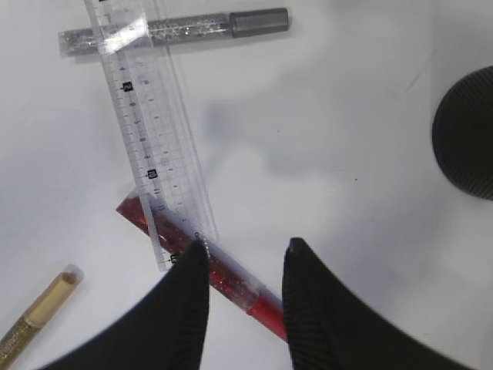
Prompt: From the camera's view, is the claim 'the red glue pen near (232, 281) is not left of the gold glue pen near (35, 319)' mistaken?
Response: No.

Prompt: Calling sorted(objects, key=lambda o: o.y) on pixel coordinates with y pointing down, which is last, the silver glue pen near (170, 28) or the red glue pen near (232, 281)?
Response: The red glue pen.

